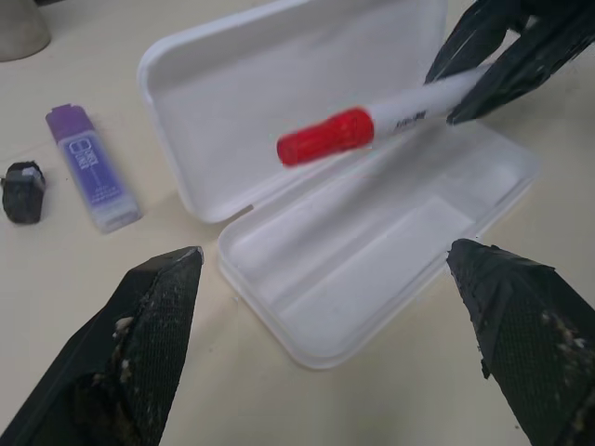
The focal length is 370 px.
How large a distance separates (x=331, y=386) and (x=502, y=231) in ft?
0.442

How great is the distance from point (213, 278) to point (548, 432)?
0.506ft

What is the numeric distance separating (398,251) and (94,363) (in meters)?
0.168

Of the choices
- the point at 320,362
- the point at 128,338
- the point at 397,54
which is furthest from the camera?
the point at 397,54

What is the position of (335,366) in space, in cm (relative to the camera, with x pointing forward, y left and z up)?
(16.5, -1.7, -6.3)

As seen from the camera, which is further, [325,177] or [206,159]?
[325,177]

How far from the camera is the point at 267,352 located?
0.169 meters

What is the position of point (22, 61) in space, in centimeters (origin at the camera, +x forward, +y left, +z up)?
(32.0, 24.1, 14.5)

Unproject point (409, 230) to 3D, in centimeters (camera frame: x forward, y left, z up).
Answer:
(20.9, -6.4, -0.3)

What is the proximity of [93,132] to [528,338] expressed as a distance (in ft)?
0.880

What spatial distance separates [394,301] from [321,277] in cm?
3.8

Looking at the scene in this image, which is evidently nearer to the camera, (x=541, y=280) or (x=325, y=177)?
(x=541, y=280)

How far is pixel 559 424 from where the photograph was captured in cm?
6.2

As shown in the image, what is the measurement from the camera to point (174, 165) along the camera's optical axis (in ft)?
0.535

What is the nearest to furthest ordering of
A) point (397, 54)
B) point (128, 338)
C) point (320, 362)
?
point (128, 338), point (320, 362), point (397, 54)

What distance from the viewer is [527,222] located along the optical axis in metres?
0.217

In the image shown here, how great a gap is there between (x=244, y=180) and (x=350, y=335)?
0.307 ft

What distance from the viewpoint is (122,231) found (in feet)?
0.688

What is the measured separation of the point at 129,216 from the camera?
213mm

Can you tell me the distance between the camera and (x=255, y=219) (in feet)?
0.671

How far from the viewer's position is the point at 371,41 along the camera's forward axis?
0.200 meters

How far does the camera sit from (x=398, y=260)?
0.197 m

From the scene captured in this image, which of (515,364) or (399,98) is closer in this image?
(515,364)
